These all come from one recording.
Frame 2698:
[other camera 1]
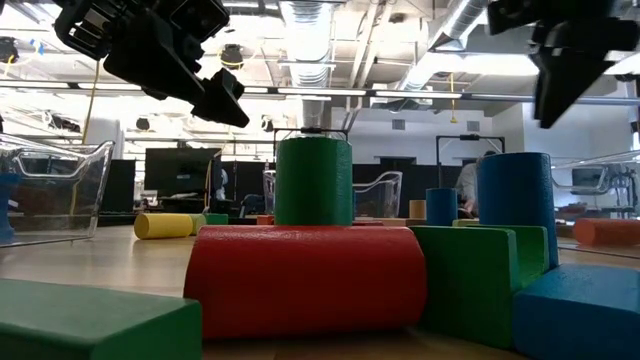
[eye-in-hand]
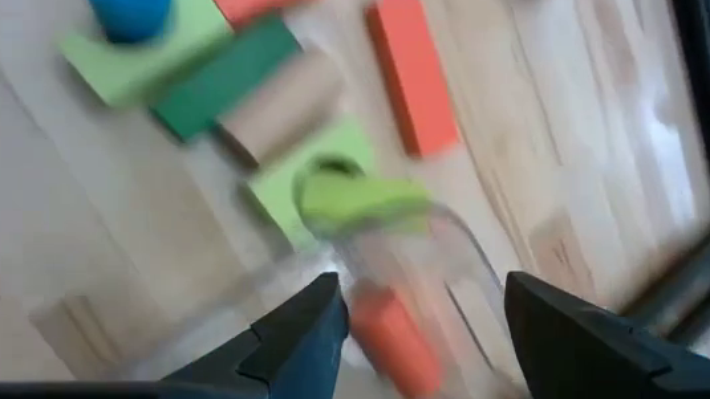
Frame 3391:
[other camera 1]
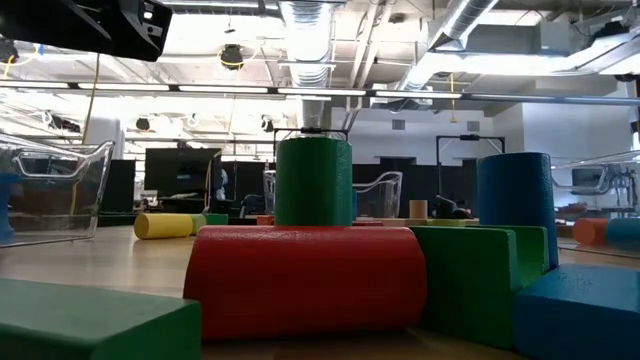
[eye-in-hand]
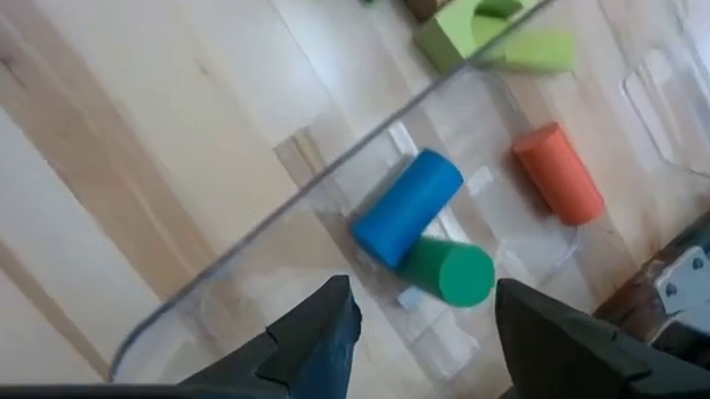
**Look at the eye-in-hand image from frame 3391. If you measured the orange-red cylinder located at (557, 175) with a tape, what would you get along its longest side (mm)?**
66

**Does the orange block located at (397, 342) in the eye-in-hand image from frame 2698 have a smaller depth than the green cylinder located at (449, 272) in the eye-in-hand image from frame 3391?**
Nope.

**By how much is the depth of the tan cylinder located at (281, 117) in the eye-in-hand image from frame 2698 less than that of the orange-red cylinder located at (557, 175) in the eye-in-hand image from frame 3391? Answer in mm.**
58

